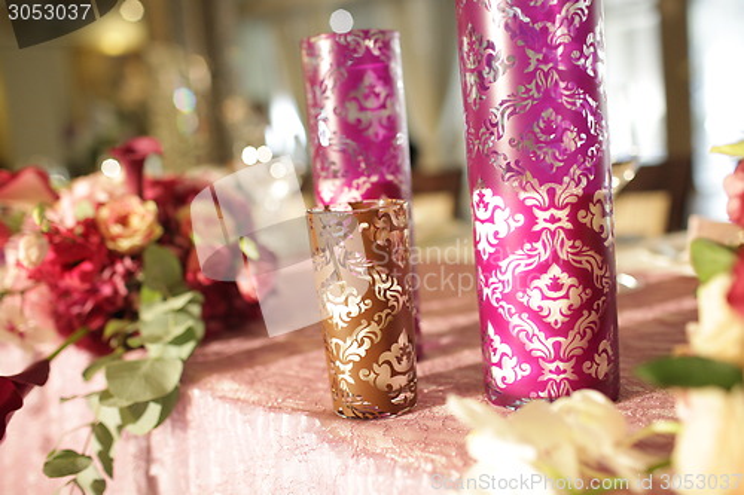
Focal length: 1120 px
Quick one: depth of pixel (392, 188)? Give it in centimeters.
81.7 cm
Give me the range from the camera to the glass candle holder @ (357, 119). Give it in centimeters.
80.4 cm
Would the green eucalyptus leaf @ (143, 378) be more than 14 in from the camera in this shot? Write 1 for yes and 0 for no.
1
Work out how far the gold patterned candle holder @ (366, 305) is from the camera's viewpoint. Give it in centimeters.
70.1 cm
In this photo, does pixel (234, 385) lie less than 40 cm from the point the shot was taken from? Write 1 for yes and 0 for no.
0
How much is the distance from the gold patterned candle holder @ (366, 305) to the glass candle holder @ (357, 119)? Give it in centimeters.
16.4 cm
